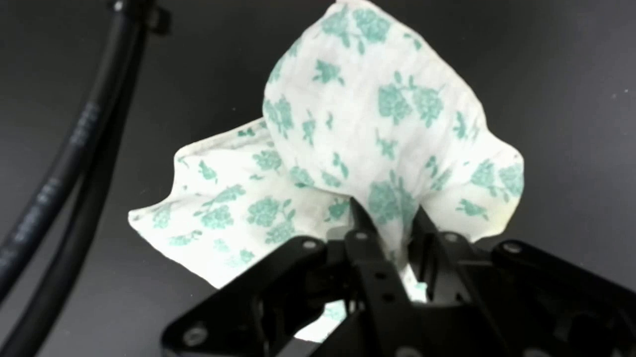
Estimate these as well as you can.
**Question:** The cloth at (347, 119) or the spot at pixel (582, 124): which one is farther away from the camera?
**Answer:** The spot at pixel (582, 124)

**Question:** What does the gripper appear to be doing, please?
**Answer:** Grasping a piece of cloth

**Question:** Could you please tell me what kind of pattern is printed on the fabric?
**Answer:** A floral pattern

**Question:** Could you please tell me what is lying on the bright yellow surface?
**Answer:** The surface is dark, not yellow; a cloth lies on it

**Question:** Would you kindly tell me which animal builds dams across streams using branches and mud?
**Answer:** The beaver

